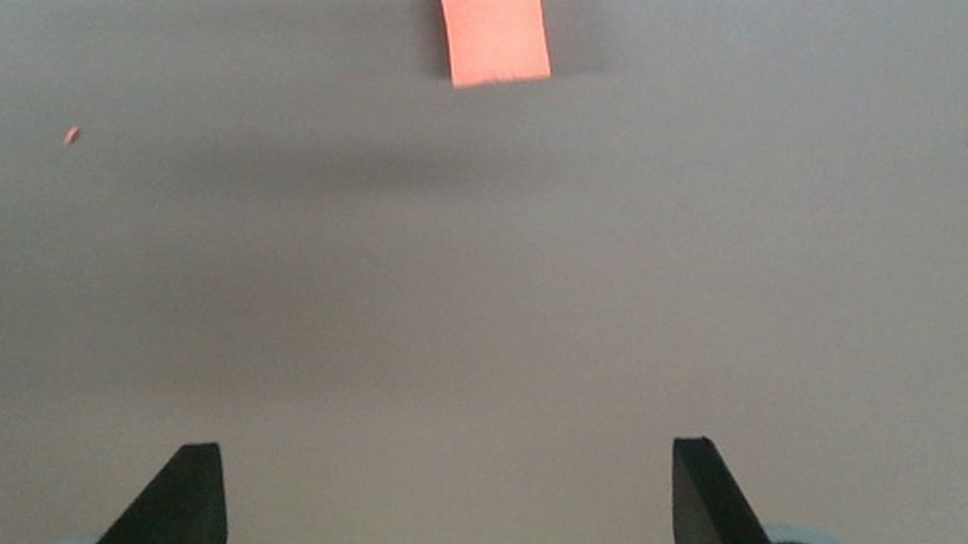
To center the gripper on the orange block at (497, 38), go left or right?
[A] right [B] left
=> A
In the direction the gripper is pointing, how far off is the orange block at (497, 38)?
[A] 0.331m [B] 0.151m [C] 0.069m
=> A
